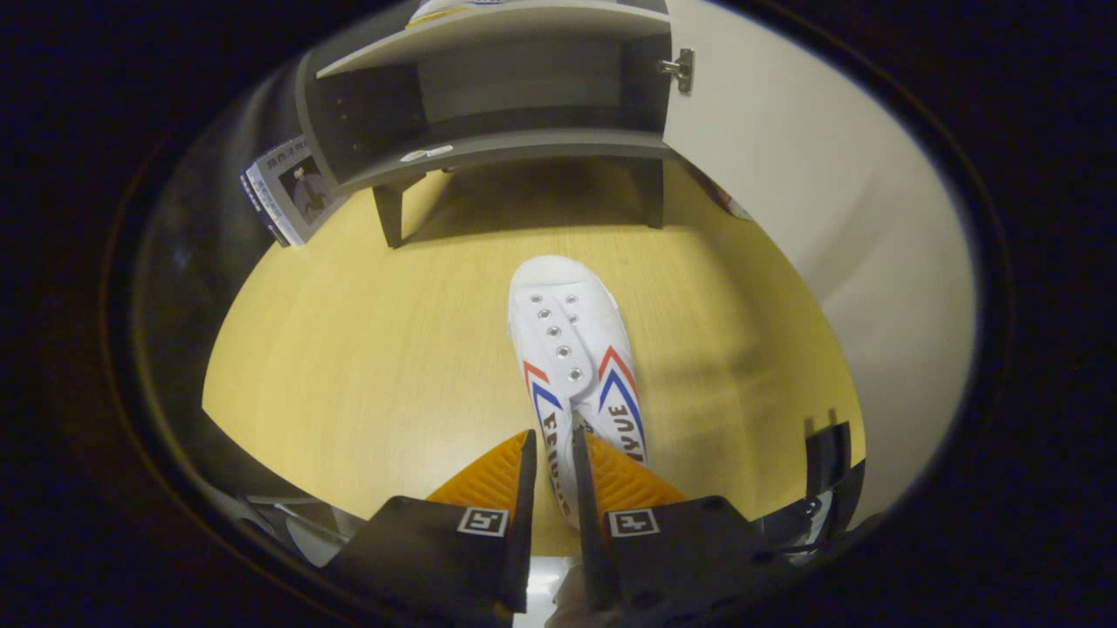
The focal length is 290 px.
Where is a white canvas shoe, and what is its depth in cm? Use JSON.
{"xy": [568, 334], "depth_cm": 17.5}
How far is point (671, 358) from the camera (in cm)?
21.8
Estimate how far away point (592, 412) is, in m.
0.157
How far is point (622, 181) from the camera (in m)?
0.360
